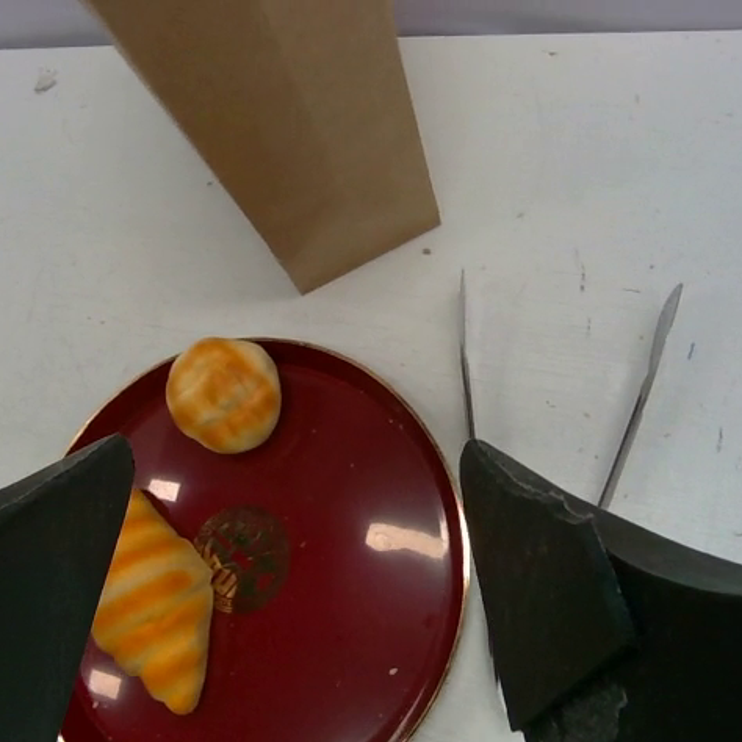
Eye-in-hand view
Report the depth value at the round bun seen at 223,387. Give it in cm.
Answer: 39.7 cm from the camera.
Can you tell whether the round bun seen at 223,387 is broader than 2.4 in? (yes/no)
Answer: yes
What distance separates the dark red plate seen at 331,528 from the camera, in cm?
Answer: Around 40.2 cm.
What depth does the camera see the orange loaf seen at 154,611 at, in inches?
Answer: I'd estimate 14.3 in.
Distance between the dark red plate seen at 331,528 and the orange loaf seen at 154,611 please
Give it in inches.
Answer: Approximately 4.7 in.
